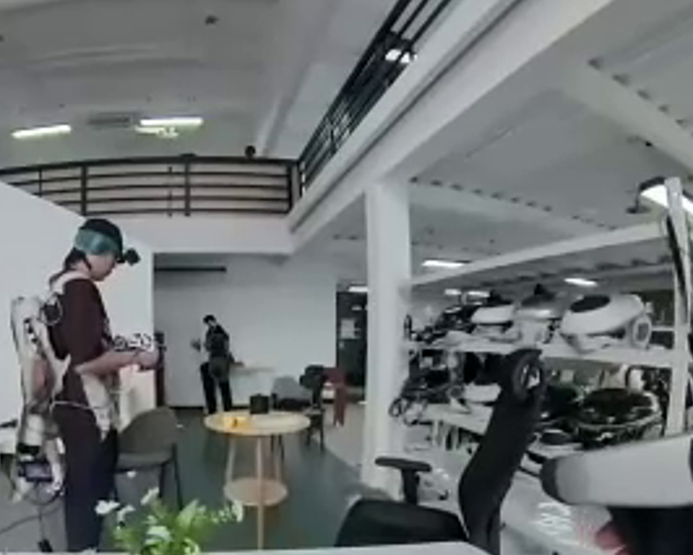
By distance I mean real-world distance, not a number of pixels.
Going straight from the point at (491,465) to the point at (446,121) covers 6 feet.
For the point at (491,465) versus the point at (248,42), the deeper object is the point at (248,42).
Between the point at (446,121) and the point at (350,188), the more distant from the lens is the point at (350,188).
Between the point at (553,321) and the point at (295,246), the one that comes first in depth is the point at (553,321).
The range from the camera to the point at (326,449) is 13 feet.
